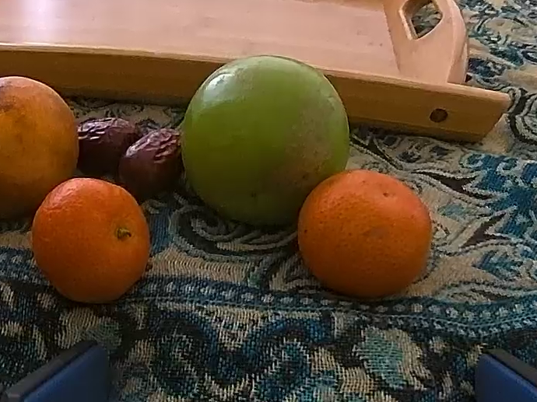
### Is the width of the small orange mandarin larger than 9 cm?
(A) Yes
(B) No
B

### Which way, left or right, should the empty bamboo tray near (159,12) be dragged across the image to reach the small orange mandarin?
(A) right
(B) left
A

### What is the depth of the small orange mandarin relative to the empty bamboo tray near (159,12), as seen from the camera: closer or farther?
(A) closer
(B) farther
A

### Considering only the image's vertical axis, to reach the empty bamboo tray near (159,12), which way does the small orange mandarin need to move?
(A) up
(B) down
A

